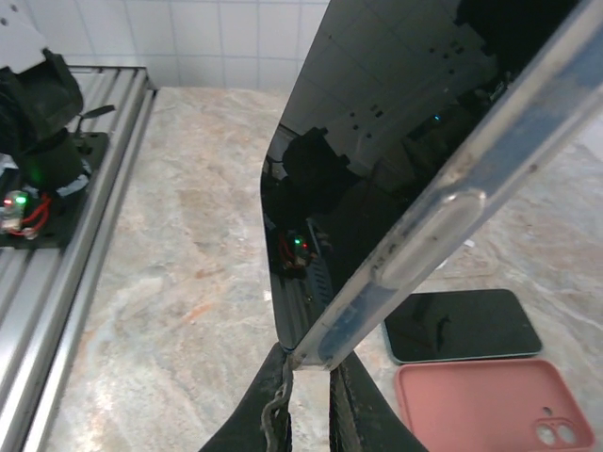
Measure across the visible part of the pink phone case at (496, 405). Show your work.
True size ~ 15.2 cm
Edges: (399, 405), (577, 405)
Apparent size = 577 - 399 = 178 px
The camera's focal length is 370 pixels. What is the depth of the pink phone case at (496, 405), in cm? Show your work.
Distance = focal length * true size / apparent size = 370 * 15.2 / 178 = 31.6 cm
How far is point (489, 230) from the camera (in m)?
0.452
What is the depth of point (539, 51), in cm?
4.3
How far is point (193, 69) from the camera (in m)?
0.670
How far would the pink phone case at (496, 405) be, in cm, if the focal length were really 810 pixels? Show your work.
Distance = focal length * true size / apparent size = 810 * 15.2 / 178 = 69.2 cm
